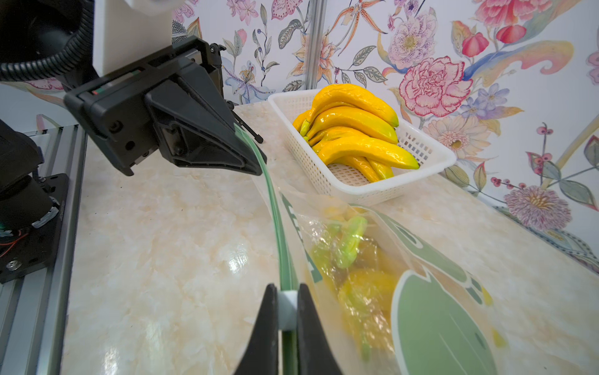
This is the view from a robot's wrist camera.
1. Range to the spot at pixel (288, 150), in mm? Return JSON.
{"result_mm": 537}
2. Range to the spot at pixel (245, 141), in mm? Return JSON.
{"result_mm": 142}
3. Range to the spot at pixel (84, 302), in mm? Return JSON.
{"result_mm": 265}
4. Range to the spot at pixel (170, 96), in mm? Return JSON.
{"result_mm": 130}
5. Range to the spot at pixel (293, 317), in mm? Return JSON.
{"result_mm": 81}
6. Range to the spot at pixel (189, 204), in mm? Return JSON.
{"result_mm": 390}
